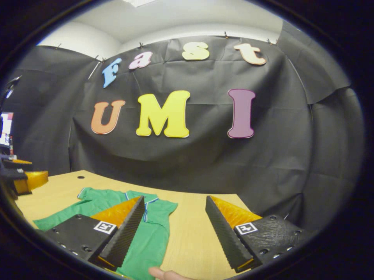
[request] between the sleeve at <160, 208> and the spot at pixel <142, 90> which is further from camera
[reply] The spot at pixel <142, 90>.
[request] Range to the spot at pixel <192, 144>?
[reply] 0.680 m.
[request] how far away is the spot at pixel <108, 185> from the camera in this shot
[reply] 0.600 m.
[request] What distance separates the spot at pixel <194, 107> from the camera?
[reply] 0.674 m.
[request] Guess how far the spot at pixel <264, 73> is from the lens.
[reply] 0.559 m.
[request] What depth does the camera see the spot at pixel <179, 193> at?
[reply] 0.654 m.
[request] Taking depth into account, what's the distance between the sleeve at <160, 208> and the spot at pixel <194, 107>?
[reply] 0.610 m.
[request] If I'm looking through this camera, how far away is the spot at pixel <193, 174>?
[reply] 0.701 m.
